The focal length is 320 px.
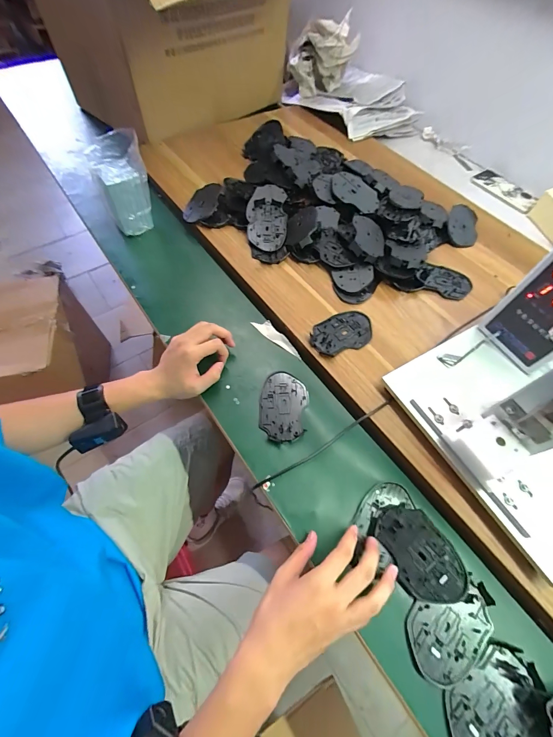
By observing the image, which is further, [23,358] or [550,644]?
[23,358]

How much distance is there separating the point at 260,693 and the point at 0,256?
6.842 ft

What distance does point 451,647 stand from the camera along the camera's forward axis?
35.5 centimetres

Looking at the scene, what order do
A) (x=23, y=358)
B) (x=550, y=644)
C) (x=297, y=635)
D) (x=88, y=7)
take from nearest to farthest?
(x=297, y=635) < (x=550, y=644) < (x=88, y=7) < (x=23, y=358)

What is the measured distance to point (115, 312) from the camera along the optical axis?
147.7cm

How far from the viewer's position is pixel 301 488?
440 mm

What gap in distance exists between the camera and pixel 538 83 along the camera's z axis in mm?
939

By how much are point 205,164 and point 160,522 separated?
77.8cm

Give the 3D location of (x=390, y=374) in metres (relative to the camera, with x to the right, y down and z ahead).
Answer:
(0.170, 0.009, 0.474)

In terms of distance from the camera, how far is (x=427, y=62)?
0.96 m

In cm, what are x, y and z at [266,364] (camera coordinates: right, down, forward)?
(-1.7, -0.6, 53.0)

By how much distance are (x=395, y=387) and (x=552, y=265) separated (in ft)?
0.81

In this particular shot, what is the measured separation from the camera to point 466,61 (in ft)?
3.10

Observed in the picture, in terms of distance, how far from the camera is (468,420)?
0.42 metres

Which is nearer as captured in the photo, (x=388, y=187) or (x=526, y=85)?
(x=388, y=187)

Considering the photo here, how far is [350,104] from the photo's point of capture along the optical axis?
833 millimetres

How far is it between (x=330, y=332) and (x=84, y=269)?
1558 millimetres

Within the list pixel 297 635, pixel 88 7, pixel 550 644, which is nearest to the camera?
pixel 297 635

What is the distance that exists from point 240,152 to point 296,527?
82.2 cm

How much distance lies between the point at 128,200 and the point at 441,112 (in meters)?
1.12

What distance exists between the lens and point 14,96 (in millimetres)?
900

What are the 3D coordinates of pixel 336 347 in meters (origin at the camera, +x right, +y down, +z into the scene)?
(0.098, -0.034, 0.518)

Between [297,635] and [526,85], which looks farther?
[526,85]
